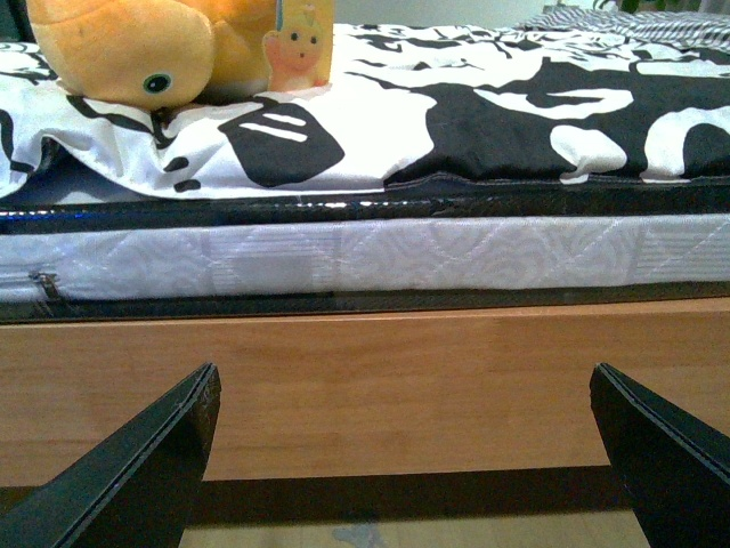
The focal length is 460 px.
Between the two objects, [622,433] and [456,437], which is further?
[456,437]

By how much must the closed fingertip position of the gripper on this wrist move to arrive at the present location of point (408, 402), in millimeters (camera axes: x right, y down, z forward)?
(27, 75, 258)

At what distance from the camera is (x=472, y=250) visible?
303mm

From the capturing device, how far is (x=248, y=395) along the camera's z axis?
1.130ft

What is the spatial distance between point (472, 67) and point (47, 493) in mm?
567

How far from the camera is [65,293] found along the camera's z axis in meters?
0.299

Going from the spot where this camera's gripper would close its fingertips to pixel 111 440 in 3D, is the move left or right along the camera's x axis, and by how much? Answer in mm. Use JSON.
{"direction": "left", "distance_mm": 50}

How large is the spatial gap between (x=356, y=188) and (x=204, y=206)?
9.5 cm

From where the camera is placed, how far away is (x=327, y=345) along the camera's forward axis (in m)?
0.325

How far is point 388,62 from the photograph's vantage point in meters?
0.578

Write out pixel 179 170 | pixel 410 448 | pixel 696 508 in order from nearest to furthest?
pixel 696 508 → pixel 179 170 → pixel 410 448

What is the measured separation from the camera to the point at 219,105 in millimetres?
367

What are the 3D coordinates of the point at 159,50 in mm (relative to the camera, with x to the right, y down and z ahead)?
(-130, -144, 284)

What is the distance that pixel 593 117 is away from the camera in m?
0.318

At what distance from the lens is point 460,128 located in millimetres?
301

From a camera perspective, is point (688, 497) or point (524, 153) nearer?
point (688, 497)

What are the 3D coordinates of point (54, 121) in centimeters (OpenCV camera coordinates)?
(-18.0, -9.1, 26.0)

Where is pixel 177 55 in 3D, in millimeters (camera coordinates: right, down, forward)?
(-123, -146, 295)

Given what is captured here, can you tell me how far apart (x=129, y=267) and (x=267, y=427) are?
162mm

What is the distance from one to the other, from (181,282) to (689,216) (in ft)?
1.134

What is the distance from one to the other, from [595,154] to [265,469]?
13.90 inches

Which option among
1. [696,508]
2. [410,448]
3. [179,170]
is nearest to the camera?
[696,508]

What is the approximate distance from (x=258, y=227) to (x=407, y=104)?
0.141 meters

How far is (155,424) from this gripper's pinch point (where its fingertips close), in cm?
4.9

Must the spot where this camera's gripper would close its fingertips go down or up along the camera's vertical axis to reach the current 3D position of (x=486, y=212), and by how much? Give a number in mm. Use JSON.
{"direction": "up", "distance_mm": 65}

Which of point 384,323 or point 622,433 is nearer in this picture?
point 622,433

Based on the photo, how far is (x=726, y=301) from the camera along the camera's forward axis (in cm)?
33.8
